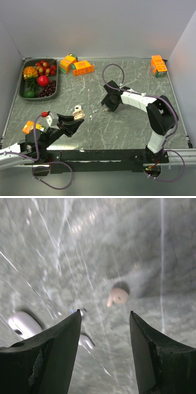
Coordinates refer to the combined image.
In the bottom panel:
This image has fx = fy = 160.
Q1. how far till the fingertips are even with the tiny pale loose earbud at <117, 297>
Reply in plain English.
A1. Something like 0.027 m.

Q2. Which direction, left or right, aligns the end effector with the tiny pale loose earbud at <117, 297>? Reply in plain English.
A2. Confirmed: right.

